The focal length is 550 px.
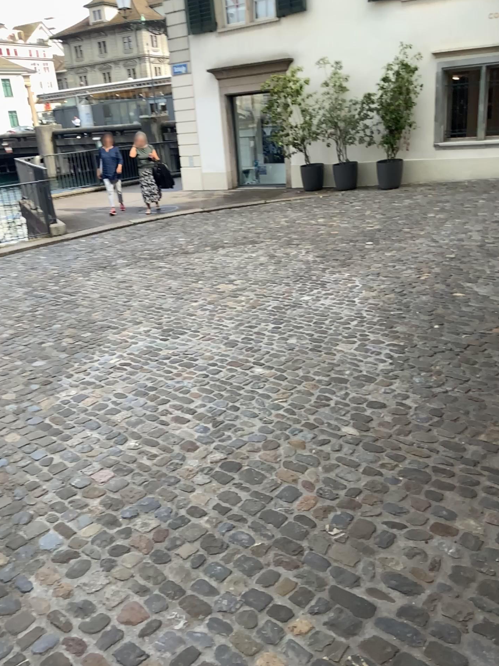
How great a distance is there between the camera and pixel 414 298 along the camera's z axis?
15.9 feet

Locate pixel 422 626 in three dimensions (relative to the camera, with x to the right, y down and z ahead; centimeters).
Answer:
(54, 91, 173)

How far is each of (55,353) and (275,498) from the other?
2.72 m

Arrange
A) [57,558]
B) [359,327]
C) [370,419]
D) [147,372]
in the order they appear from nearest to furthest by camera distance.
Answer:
1. [57,558]
2. [370,419]
3. [147,372]
4. [359,327]

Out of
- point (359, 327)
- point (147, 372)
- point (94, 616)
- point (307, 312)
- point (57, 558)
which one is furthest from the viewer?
point (307, 312)

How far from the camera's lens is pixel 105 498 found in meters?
2.54

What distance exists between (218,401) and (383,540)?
4.87 feet

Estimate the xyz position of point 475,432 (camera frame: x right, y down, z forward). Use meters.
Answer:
(1.11, 0.49, 2.73)

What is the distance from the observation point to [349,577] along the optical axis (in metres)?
1.95

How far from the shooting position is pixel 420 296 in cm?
489

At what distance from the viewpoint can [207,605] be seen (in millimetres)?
1895

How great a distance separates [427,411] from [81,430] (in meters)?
1.93

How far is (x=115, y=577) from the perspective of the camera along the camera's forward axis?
2.07 metres

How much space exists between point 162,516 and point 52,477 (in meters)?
0.72

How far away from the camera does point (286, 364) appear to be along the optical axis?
12.4ft

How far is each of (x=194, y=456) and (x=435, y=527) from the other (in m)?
1.20

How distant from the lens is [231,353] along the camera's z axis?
13.3ft

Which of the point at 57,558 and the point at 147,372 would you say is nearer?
the point at 57,558

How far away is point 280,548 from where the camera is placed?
2120 millimetres

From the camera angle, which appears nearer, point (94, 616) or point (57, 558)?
point (94, 616)

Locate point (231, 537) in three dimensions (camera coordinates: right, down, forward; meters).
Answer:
(-0.07, 0.81, 2.21)

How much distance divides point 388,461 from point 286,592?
882 millimetres

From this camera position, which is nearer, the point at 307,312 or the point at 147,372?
the point at 147,372
